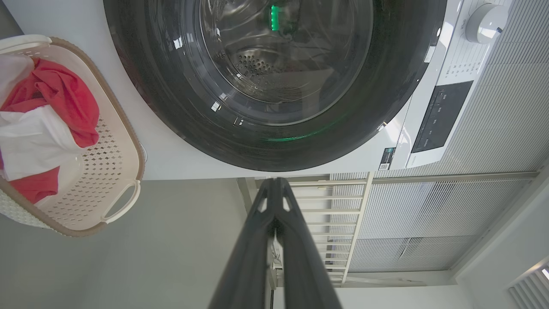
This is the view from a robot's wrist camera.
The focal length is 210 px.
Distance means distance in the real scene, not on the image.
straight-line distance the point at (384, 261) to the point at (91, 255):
2.51 m
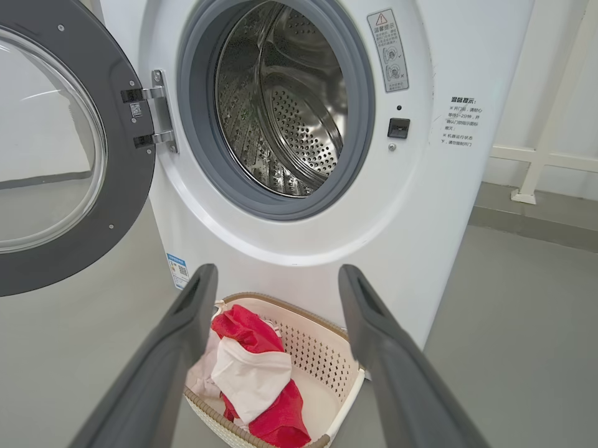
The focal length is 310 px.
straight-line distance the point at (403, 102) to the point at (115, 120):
0.42 m
